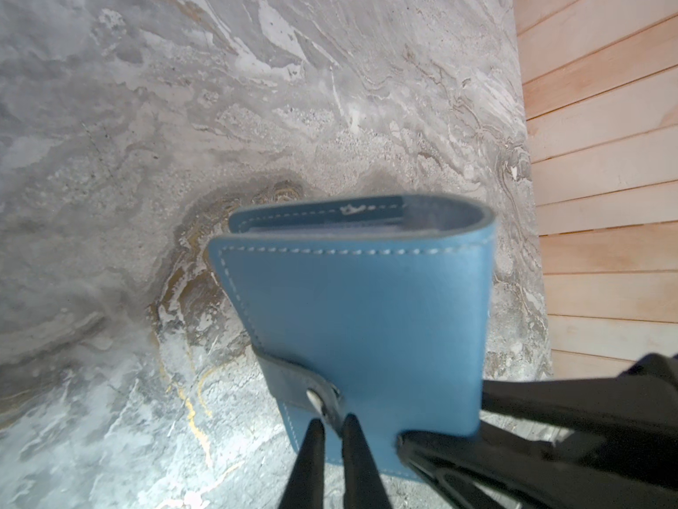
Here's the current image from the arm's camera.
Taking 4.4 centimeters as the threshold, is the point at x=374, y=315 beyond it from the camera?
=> Yes.
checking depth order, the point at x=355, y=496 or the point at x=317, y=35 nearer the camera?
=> The point at x=355, y=496.
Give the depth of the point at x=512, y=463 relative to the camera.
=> 8.6 centimeters.
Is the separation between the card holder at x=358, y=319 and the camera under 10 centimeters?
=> Yes.
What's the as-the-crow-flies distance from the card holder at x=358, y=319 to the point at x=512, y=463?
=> 6.3 centimeters.
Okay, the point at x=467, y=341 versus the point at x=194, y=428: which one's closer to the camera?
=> The point at x=467, y=341.
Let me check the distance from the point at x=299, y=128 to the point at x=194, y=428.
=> 16.6 centimeters.
